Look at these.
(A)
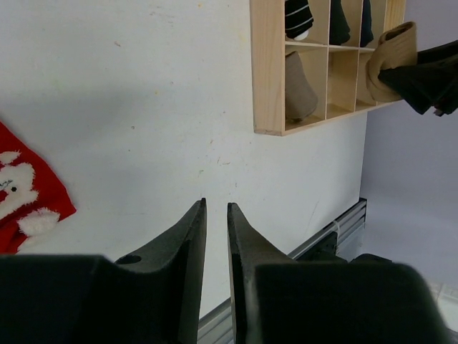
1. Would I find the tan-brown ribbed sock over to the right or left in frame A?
right
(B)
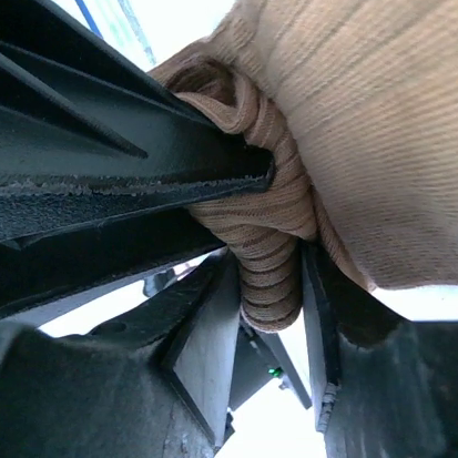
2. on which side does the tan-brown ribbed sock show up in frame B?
right
